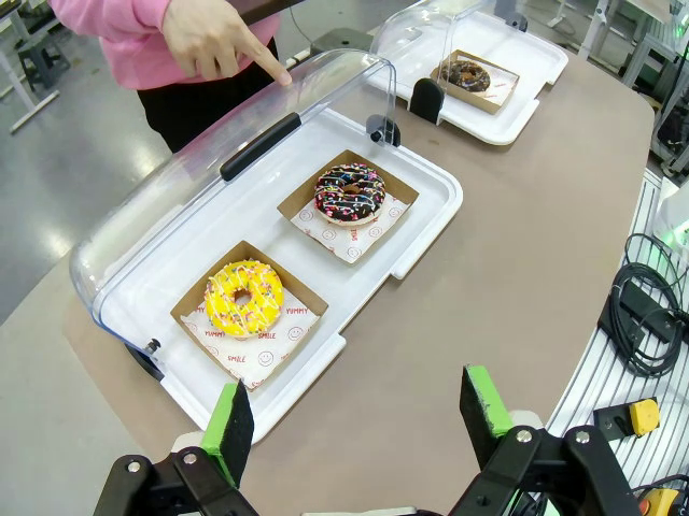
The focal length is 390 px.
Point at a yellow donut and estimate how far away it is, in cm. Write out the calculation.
Location: (254, 278)
Edge pixels: (206, 306), (282, 291)
Size in pixels = sqrt((282 - 206)**2 + (306 - 291)**2) = 77 px
Actual size ~ 9.1 cm
Distance = focal length * actual size / size in pixels = 390 * 9.1 / 77 = 46.1 cm
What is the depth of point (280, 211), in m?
0.494
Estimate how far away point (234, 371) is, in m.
0.414
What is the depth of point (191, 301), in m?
0.448
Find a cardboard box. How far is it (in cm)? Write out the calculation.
Location: (293, 206)
Edge pixels: (318, 171), (381, 234)
Size in pixels = sqrt((381 - 318)**2 + (234 - 171)**2) = 89 px
Actual size ~ 12.3 cm
Distance = focal length * actual size / size in pixels = 390 * 12.3 / 89 = 53.9 cm
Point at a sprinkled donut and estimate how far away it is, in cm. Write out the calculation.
Location: (350, 190)
Edge pixels: (315, 194), (384, 194)
Size in pixels = 384 - 315 = 69 px
Actual size ~ 9.0 cm
Distance = focal length * actual size / size in pixels = 390 * 9.0 / 69 = 50.9 cm
